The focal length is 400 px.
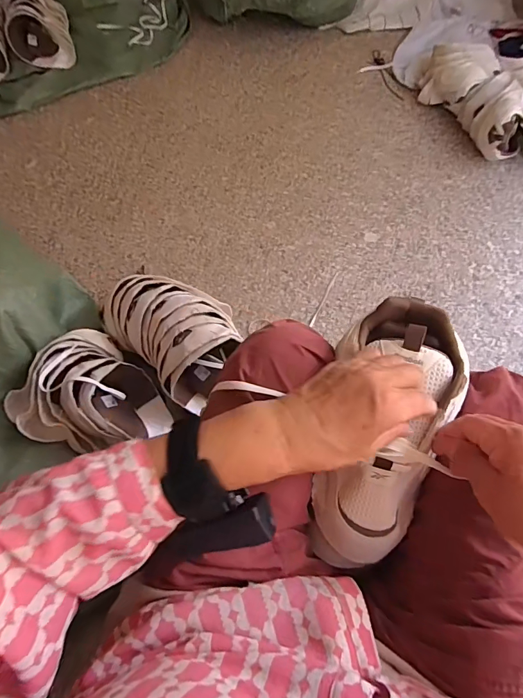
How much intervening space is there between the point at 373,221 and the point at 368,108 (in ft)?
1.33

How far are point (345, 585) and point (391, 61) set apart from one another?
57.41 inches

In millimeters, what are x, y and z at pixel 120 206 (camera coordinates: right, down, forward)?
(-367, -373, 1061)

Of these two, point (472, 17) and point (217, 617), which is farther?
point (472, 17)

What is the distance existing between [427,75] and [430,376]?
1146mm

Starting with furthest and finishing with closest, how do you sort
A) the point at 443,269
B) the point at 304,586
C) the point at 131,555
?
the point at 443,269 → the point at 304,586 → the point at 131,555

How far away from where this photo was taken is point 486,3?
128.8cm

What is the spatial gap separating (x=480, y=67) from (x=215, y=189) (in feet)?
2.43

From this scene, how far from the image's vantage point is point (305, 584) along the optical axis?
0.31 meters

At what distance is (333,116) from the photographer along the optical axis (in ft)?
3.77

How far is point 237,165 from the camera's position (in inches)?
43.36

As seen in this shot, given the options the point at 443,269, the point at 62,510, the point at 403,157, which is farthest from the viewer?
the point at 403,157

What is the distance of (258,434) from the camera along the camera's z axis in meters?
0.27

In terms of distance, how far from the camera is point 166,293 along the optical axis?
2.561 feet

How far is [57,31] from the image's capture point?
1263mm

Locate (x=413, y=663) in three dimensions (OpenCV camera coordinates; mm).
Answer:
(117, 240, 301)

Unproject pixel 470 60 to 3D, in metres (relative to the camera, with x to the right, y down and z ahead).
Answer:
(0.532, -0.733, 1.005)

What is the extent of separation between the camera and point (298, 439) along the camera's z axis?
0.884ft

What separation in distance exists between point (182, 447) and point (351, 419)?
0.12 m

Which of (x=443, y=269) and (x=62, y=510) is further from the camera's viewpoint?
(x=443, y=269)

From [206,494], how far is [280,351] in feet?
0.51

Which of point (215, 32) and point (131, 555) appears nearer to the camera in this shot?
point (131, 555)

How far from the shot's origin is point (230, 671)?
25.7 centimetres
